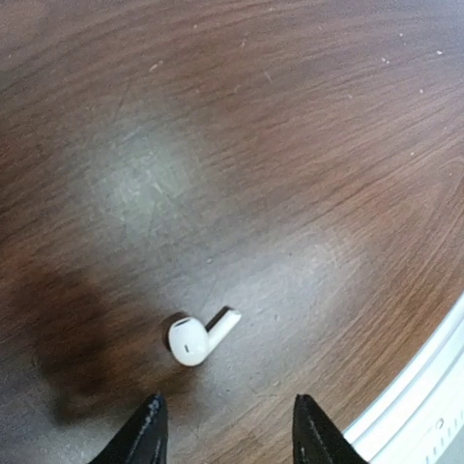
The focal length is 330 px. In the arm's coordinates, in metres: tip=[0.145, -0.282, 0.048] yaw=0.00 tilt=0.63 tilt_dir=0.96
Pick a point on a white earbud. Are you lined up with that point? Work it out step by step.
White earbud: at (191, 342)
Spot straight below the gripper: (194, 374)
Gap right in the image ~ -0.002 m
Gap up in the image ~ 0.016 m
Image right, in the arm's axes = (cos(yaw), sin(yaw)) = (cos(0.00), sin(0.00)) = (1.000, 0.000)
Image up, in the arm's axes = (-sin(yaw), cos(yaw)) = (0.000, 1.000)
Move = gap right * image right + gap up * image up = -0.002 * (1.000, 0.000) + 0.016 * (0.000, 1.000) = (-0.002, 0.016) m
Goal = tip + move = (0.145, -0.282) + (-0.002, 0.016) = (0.143, -0.266) m
Distance to move = sqrt((-0.002)**2 + 0.016**2) = 0.016 m
Lined up (within 0.02 m)? 0.016 < 0.02, so yes
